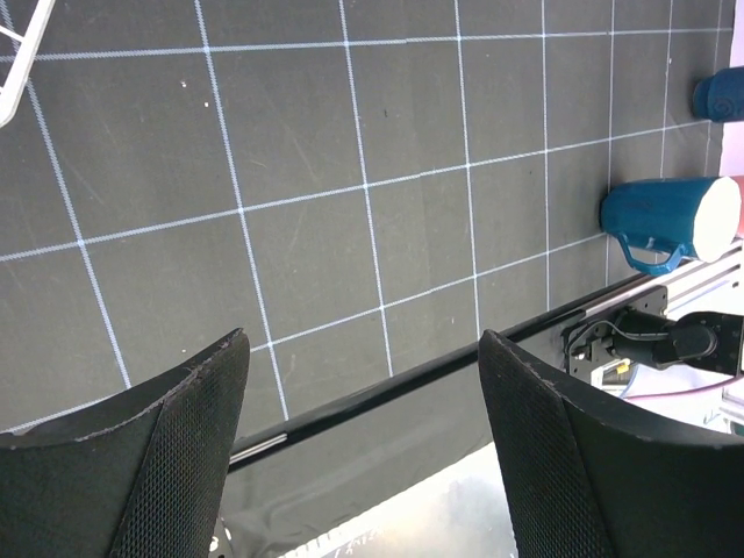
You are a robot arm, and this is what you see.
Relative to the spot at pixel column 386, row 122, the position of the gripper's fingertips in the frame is lower.
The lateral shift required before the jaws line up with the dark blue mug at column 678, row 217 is 11.9 inches to the right.
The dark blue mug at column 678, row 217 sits 17.4 inches from the camera.
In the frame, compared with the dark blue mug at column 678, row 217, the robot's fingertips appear lower.
